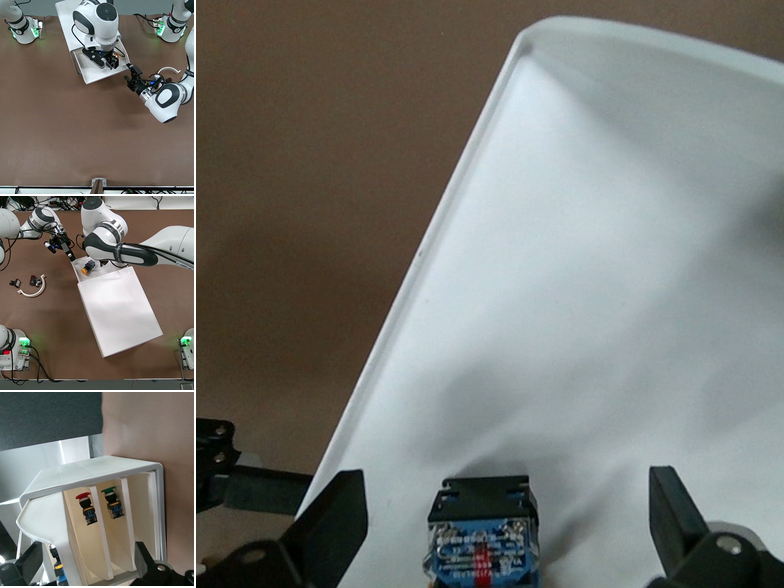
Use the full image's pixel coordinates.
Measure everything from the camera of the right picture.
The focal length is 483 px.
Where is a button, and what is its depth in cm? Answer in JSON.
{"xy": [482, 538], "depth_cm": 18.4}
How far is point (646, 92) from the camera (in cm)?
15.8
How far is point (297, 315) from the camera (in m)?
0.384
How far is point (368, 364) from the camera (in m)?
0.198
